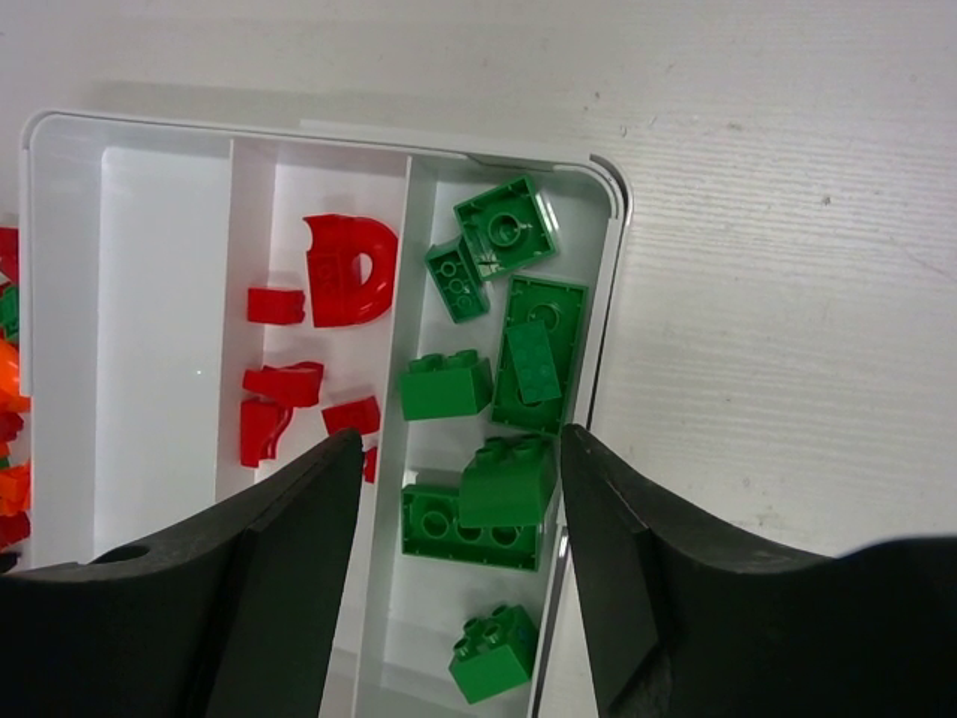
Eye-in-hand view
Looking at the gripper, you'd find the green lego at pixel 506,223 off to the right in this shot.
From the small green square brick at pixel 450,262, the spot where the green lego at pixel 506,223 is lies, in the camera's frame, 0.02 metres right, 0.02 metres up and 0.00 metres back.
